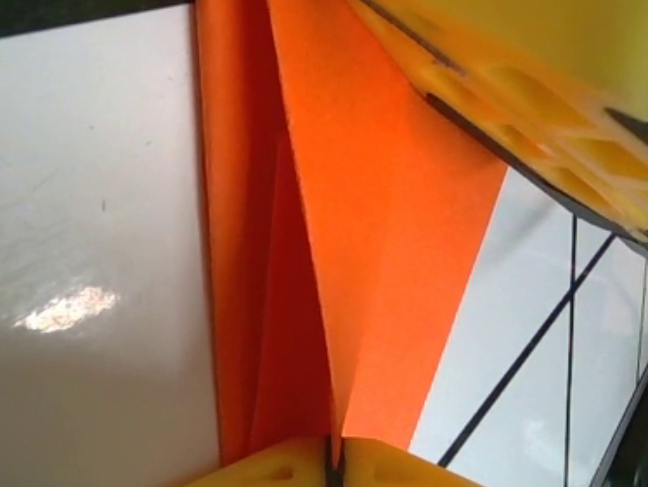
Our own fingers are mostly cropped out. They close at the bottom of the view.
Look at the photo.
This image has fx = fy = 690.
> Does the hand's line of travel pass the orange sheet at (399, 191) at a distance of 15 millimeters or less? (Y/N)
N
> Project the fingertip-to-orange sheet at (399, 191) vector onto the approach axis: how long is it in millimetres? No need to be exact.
Something like 28 millimeters.
